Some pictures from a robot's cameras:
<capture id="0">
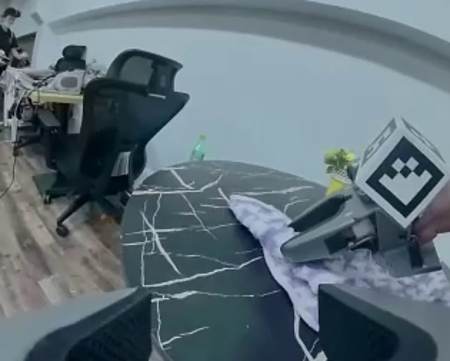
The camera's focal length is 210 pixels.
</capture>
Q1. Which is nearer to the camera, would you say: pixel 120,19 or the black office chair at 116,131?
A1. the black office chair at 116,131

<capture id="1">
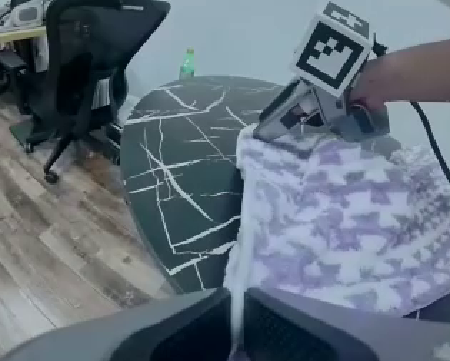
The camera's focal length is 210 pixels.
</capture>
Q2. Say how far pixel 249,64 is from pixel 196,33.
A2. 13.5 inches

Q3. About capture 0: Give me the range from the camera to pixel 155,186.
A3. 16.3 inches

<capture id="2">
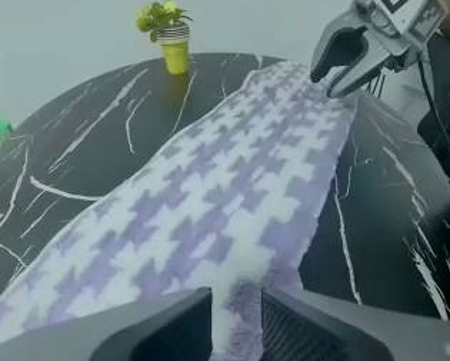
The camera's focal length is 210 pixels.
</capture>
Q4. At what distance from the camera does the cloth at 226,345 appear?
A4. 5.0 inches

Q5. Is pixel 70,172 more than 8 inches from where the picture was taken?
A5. yes

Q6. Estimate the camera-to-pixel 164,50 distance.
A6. 17.3 inches

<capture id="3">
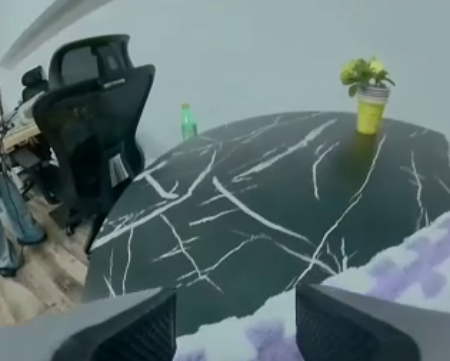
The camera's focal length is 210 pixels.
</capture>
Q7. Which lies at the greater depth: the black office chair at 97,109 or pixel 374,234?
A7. the black office chair at 97,109

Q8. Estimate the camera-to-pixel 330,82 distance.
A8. 29.6 inches

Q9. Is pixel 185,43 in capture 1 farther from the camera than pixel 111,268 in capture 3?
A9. yes

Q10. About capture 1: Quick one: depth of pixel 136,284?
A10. 30.7 inches

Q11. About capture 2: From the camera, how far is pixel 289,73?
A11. 16.9 inches

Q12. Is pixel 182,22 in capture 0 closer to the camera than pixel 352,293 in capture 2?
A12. no

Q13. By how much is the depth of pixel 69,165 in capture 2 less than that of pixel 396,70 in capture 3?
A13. 13.7 inches

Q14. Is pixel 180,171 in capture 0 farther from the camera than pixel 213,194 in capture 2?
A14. yes

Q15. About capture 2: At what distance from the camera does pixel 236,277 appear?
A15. 6.3 inches

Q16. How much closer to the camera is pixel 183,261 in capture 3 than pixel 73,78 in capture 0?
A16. 37.6 inches

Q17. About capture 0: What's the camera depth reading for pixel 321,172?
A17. 42.0 inches

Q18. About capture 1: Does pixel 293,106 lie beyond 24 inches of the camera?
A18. no

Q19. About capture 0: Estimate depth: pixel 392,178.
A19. 6.1 inches

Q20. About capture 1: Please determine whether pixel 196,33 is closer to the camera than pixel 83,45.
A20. no

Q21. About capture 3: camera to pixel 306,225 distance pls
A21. 9.3 inches

